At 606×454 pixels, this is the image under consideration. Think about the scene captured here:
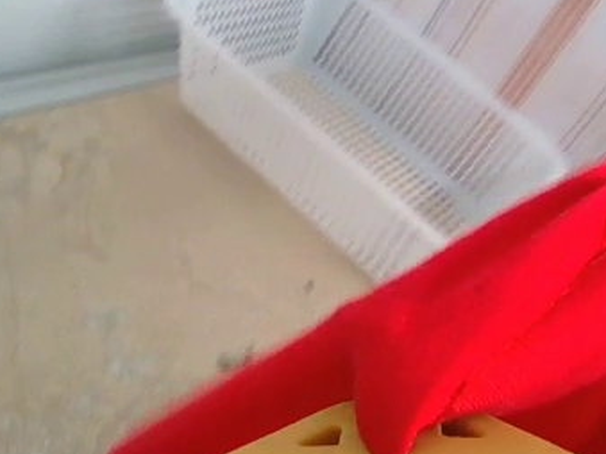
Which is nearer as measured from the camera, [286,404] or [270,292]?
[286,404]

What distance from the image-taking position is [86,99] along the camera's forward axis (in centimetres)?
61.5

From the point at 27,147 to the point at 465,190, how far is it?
422 millimetres

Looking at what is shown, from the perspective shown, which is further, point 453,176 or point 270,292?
point 453,176

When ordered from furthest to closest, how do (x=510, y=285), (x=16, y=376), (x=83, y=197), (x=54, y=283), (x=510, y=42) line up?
(x=510, y=42) → (x=83, y=197) → (x=54, y=283) → (x=16, y=376) → (x=510, y=285)

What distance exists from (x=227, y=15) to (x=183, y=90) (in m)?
0.09

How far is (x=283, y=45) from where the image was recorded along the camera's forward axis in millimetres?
757

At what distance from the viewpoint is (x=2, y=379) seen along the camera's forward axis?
0.43 meters

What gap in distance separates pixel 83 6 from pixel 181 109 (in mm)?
139

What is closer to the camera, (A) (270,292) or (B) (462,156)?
(A) (270,292)

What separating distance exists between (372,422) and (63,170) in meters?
0.51

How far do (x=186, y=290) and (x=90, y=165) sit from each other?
134 mm

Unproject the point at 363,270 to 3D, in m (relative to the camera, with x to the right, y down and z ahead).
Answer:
(0.053, 0.037, 0.605)

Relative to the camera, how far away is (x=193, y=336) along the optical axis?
1.628ft

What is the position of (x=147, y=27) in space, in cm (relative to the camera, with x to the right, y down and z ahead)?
(-16.6, -21.4, 75.6)

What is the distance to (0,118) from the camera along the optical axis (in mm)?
562

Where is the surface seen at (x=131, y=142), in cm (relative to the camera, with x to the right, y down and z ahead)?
(-14.3, -7.2, 60.2)

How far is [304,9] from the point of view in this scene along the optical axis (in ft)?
2.46

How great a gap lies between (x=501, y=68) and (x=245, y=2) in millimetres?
270

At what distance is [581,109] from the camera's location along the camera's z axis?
66.5cm

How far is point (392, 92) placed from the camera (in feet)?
2.47

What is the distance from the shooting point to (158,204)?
566 mm

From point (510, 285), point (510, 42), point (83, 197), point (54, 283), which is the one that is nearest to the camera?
point (510, 285)
